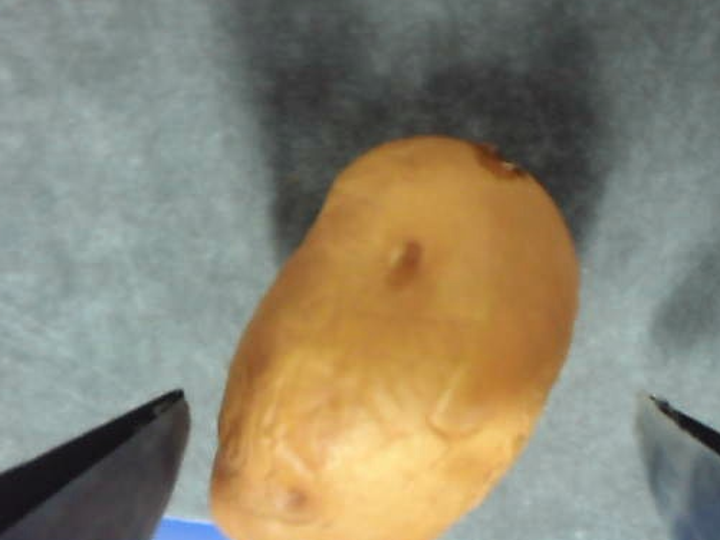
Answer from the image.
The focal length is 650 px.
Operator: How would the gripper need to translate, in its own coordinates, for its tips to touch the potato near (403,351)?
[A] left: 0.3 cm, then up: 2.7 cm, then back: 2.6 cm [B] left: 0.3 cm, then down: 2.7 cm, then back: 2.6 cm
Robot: A
